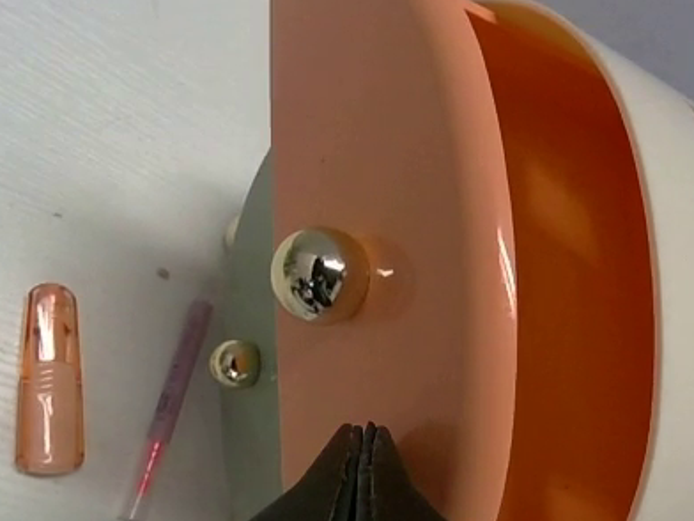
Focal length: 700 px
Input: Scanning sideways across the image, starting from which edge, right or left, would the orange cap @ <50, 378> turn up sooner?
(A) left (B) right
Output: (A)
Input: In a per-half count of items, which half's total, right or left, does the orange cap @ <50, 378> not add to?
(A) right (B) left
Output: (A)
